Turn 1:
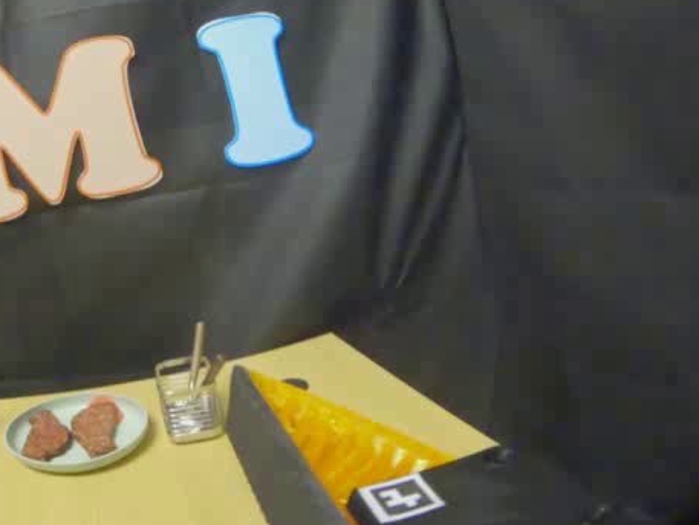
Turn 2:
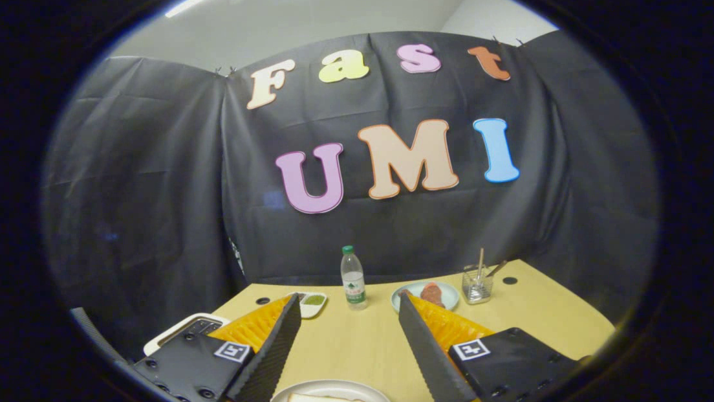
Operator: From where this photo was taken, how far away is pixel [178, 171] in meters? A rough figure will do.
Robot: Its depth is about 0.71 m.
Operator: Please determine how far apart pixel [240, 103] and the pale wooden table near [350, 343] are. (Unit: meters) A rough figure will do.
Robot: I'd say 1.31 m.
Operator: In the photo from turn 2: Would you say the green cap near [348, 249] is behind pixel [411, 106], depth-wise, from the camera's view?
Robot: No
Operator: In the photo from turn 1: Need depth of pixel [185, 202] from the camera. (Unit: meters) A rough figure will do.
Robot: Roughly 0.87 m.
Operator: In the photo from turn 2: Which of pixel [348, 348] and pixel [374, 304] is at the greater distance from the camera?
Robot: It would be pixel [374, 304].
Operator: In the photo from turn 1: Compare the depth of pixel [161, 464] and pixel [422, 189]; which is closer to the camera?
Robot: The nearer one is pixel [161, 464].
